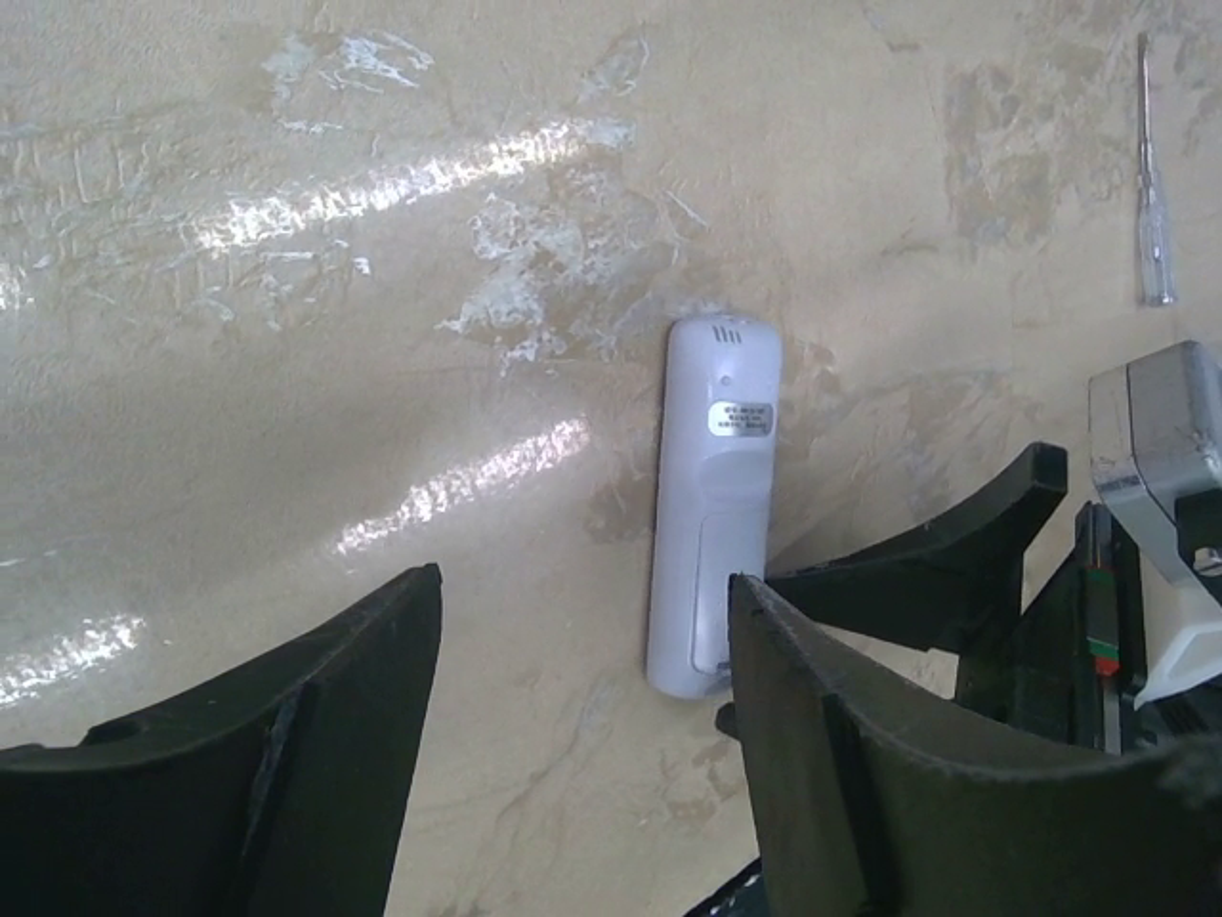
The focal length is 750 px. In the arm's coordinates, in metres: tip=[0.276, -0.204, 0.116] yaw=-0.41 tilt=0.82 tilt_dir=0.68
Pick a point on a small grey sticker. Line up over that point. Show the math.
Small grey sticker: at (732, 419)
Where the gripper would land: (449, 499)
Error right in the image ≈ 0.095 m
Error up in the image ≈ 0.025 m
Image right, in the arm's axes = (cos(yaw), sin(yaw)) = (cos(-0.41), sin(-0.41)) = (0.917, -0.399)
Image up, in the arm's axes = (-sin(yaw), cos(yaw)) = (0.399, 0.917)
Move = error right × image right + error up × image up = 0.095 × (0.917, -0.399) + 0.025 × (0.399, 0.917) = (0.097, -0.015) m
New position = tip + move = (0.276, -0.204) + (0.097, -0.015) = (0.373, -0.219) m
Distance to move = √(0.097² + (-0.015)²) = 0.098 m
Lined up before moving (within 0.02 m)? 0.098 ≥ 0.02, so no
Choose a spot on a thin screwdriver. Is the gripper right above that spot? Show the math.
Thin screwdriver: at (1152, 205)
Where the gripper would land: (449, 499)
Error right in the image ≈ 0.376 m
Error up in the image ≈ 0.130 m
Image right, in the arm's axes = (cos(yaw), sin(yaw)) = (cos(-0.41), sin(-0.41)) = (0.917, -0.399)
Image up, in the arm's axes = (-sin(yaw), cos(yaw)) = (0.399, 0.917)
Move = error right × image right + error up × image up = 0.376 × (0.917, -0.399) + 0.130 × (0.399, 0.917) = (0.397, -0.031) m
New position = tip + move = (0.276, -0.204) + (0.397, -0.031) = (0.673, -0.235) m
Distance to move = √(0.397² + (-0.031)²) = 0.398 m
Lined up (within 0.02 m)? 0.398 ≥ 0.02, so no
